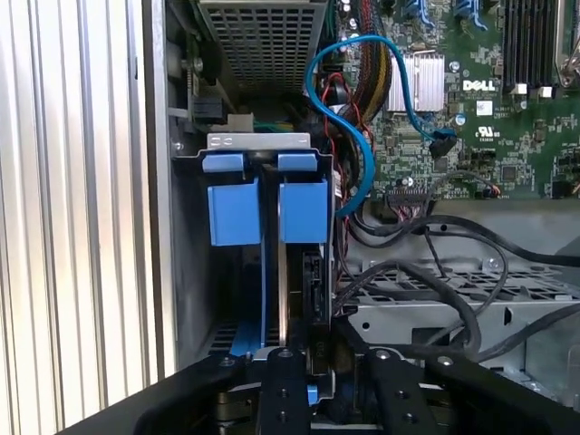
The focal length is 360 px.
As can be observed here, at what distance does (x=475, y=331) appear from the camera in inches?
8.63

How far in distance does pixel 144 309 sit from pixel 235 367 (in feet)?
0.759

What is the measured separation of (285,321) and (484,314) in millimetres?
138

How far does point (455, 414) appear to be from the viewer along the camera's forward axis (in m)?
0.094

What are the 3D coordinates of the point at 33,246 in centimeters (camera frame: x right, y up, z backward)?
(-21.4, -2.0, -29.7)

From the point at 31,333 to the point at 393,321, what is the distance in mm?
297

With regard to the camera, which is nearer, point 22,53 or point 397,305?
point 397,305

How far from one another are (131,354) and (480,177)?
0.327 metres

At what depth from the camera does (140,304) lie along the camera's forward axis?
30.3 cm

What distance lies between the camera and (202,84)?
17.4 cm

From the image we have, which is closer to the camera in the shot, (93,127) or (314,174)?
(314,174)

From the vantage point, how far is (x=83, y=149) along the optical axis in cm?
29.3

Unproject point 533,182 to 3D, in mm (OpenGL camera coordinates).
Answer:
(207, 34, -301)

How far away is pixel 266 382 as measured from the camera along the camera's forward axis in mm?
93

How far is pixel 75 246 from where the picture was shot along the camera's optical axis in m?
0.299

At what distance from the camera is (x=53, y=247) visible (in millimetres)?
298

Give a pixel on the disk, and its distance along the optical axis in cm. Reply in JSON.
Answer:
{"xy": [308, 290], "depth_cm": 16.5}

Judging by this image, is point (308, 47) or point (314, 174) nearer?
point (314, 174)
